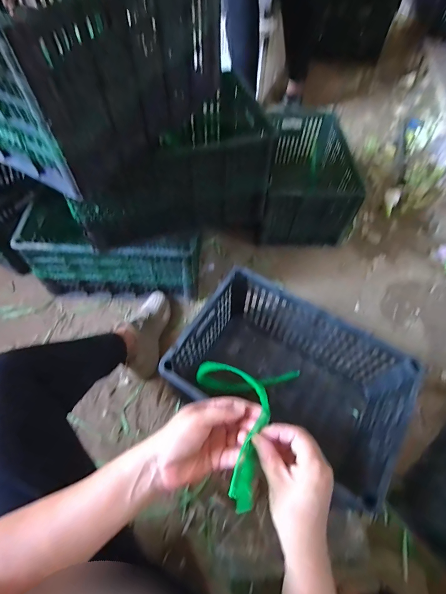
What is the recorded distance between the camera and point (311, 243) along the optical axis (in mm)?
1048

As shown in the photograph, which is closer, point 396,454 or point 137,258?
point 396,454

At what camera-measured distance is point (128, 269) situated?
0.810 metres

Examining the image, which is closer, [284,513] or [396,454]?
[284,513]

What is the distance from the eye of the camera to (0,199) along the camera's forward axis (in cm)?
82.2

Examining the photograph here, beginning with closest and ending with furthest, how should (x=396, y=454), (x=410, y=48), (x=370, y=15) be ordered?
(x=396, y=454), (x=370, y=15), (x=410, y=48)

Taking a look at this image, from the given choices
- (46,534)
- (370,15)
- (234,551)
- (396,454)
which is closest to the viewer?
(46,534)

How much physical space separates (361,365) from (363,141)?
4.093ft

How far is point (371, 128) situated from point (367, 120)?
0.251ft

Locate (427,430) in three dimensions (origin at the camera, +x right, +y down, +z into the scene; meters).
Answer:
(0.504, 0.330, 0.749)

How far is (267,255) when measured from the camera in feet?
3.489

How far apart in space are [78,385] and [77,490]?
279 millimetres

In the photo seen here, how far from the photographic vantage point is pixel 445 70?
1796 mm

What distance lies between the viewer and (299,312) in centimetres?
69.9

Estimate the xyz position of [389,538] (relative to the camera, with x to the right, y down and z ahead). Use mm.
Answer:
(340, 494, 621)

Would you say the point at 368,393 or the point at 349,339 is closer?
the point at 349,339

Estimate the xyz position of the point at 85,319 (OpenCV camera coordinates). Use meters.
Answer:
(-0.409, 0.068, 0.905)

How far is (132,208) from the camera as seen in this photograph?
2.090 feet

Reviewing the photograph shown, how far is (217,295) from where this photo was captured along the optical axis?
0.676 metres

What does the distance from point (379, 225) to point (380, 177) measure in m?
0.320

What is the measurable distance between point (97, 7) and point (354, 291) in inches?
35.52

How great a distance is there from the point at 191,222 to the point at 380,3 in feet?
6.394

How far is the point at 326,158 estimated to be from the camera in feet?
3.818
